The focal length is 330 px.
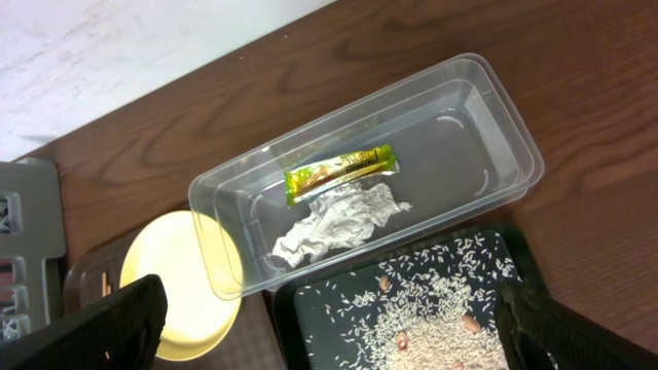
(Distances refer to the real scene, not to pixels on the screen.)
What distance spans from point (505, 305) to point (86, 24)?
19.47 inches

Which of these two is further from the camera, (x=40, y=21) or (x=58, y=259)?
(x=58, y=259)

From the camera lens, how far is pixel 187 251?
0.453m

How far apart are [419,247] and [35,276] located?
52.7cm

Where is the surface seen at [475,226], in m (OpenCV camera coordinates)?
(0.162, 0.047, 0.362)

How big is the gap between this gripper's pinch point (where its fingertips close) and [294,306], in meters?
0.329

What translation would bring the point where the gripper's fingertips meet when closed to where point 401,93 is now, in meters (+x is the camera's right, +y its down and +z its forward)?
(0.076, -0.126, 0.240)

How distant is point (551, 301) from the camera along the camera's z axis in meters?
0.075

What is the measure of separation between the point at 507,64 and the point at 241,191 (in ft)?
1.153

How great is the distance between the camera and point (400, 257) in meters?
0.377

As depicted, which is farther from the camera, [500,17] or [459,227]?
[500,17]

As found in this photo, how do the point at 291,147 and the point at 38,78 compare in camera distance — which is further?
the point at 38,78

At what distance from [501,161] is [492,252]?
3.79 inches

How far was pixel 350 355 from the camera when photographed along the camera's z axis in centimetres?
37.4

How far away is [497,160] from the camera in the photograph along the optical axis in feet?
1.147

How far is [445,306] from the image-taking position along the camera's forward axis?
0.355m

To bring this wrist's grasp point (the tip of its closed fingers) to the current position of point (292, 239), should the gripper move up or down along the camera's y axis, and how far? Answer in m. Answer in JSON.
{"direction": "down", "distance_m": 0.031}

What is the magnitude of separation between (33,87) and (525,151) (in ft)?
1.968

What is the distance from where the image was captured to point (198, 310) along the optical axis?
0.434m

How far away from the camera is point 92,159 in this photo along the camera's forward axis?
0.538 m

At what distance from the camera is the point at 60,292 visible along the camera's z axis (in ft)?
1.597

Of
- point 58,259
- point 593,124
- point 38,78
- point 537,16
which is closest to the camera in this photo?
point 593,124

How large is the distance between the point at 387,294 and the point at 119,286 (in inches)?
14.77

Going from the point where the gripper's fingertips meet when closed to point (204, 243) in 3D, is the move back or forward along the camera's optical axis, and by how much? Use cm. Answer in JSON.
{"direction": "forward", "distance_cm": 24.5}

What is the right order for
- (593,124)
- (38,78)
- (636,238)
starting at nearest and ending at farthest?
(636,238)
(593,124)
(38,78)

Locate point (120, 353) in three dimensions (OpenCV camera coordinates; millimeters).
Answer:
(-49, 40, 79)

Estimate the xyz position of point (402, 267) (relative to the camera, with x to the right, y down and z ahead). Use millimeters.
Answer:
(86, 95, 375)
